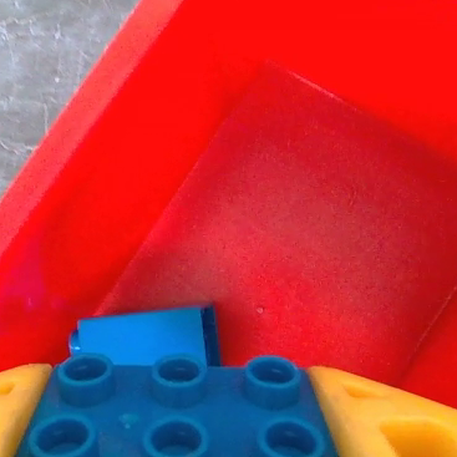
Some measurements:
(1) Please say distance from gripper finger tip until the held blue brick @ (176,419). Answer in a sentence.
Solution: It's 25 millimetres.
